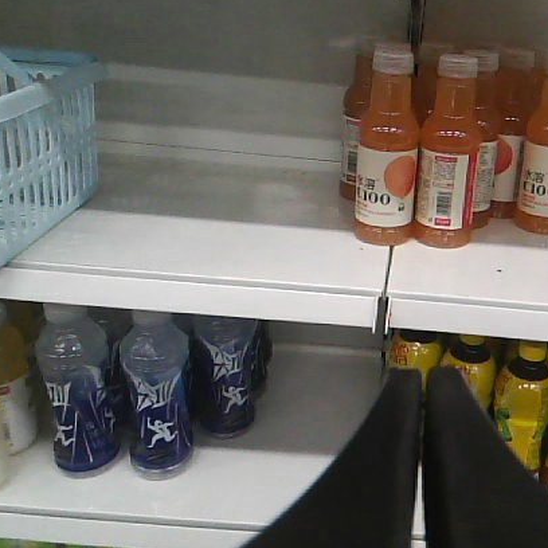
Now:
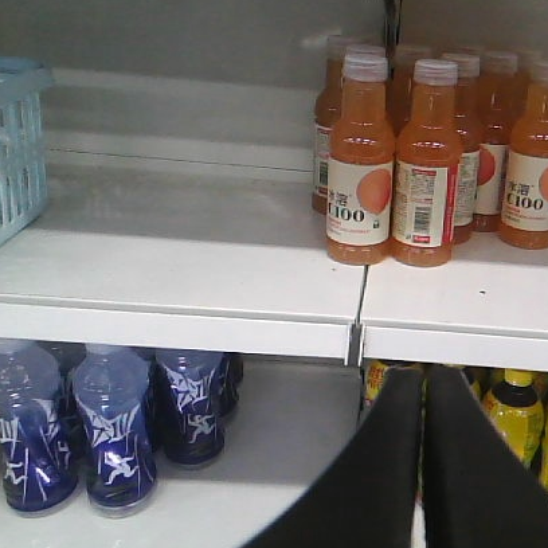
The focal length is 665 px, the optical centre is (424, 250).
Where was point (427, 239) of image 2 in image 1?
[448, 222]
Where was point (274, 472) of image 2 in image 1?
[301, 442]
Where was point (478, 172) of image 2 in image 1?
[496, 162]
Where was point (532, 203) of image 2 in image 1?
[546, 190]
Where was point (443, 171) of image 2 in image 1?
[464, 158]
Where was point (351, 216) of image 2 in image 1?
[378, 199]
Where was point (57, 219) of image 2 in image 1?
[106, 201]
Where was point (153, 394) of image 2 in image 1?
[192, 365]
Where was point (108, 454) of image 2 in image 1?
[150, 419]
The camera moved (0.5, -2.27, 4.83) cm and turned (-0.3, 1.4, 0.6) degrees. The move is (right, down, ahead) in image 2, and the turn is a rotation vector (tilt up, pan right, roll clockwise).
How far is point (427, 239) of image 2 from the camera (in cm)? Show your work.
In image 1: (448, 222)
Lens distortion: small
Corrected for the turn = (448, 222) rotated by (0.3, -1.4, -0.6) degrees = (431, 218)
Shift in y = 218 - 239 = -21 px
Pixels from centre = 218 - 250 = -32 px
Depth = (focal length · move down - pixels from centre · move ahead) / shift = (665 · (-2.27) - (-32) · 4.83) / (-21) = (-1509.55 - (-154.56)) / (-21) = -1354.99 / (-21) = 64.5 cm
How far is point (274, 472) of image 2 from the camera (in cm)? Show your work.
In image 1: (301, 442)
Lens distortion: small
Corrected for the turn = (301, 442) rotated by (0.3, -1.4, -0.6) degrees = (286, 441)
Shift in y = 441 - 472 = -31 px
Pixels from centre = 441 - 250 = 191 px
Depth = (focal length · move down - pixels from centre · move ahead) / shift = (665 · (-2.27) - 191 · 4.83) / (-31) = (-1509.55 - 922.53) / (-31) = -2432.08 / (-31) = 78.5 cm
